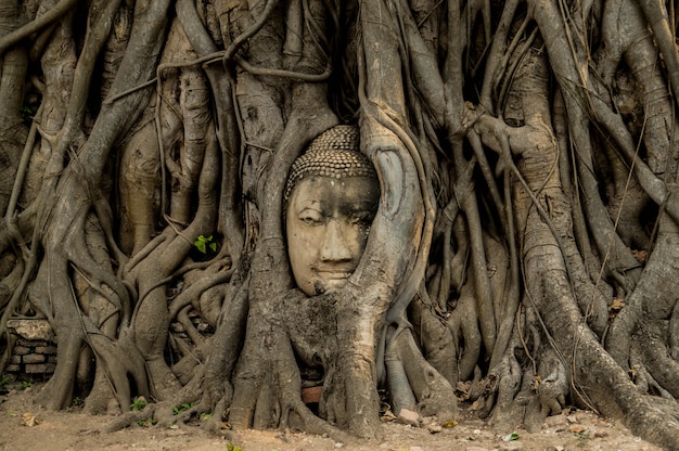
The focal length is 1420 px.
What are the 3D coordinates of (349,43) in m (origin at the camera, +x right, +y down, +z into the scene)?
(0.08, -1.34, 10.46)

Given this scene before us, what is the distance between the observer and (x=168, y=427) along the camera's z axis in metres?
8.05

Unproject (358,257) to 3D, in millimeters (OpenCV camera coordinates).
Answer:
(115, 193, 8570)

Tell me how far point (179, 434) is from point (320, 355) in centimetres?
96

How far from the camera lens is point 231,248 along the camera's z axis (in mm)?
10281

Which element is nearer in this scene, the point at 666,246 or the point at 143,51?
the point at 666,246

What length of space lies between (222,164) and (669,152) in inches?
135

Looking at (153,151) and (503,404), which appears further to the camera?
(153,151)

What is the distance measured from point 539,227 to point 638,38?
1.41 metres

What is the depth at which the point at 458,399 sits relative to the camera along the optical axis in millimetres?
8766

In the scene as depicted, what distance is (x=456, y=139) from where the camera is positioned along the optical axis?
9.84m

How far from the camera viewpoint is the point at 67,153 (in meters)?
10.7

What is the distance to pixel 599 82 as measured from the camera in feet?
31.0

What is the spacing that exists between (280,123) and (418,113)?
996 millimetres

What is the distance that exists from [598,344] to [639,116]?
2.09 m

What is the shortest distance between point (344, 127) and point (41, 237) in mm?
2456

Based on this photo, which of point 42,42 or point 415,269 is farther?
point 42,42

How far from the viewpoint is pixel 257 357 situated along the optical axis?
27.6 ft

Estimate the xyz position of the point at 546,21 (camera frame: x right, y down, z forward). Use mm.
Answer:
(1387, -1372, 9516)

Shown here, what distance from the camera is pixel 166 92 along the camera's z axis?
10.9 meters

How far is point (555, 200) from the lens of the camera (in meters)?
9.28
